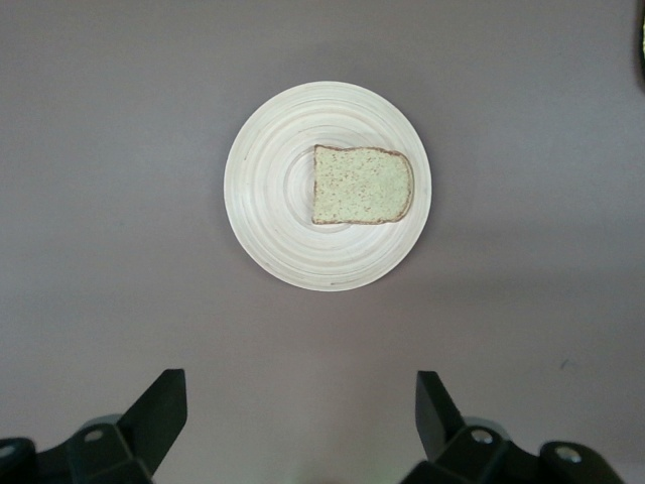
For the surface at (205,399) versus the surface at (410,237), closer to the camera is the surface at (410,237).
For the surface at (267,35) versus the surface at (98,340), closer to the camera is the surface at (267,35).
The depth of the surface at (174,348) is 26 inches.
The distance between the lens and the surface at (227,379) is 26 inches.
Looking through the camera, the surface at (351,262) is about 24 inches away.
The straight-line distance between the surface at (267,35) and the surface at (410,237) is 14 inches.
